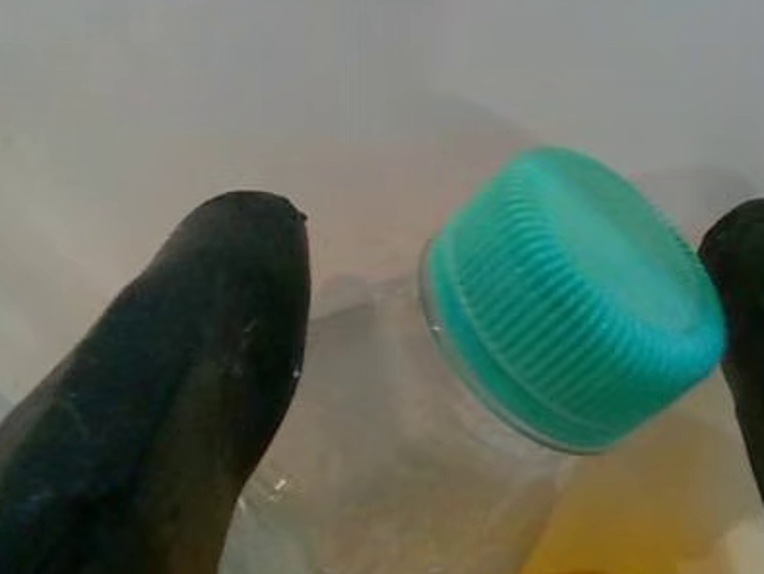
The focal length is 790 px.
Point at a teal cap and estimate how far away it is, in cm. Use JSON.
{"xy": [576, 311], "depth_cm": 7.1}
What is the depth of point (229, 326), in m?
0.071
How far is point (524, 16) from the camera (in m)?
0.105
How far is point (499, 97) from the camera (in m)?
0.110
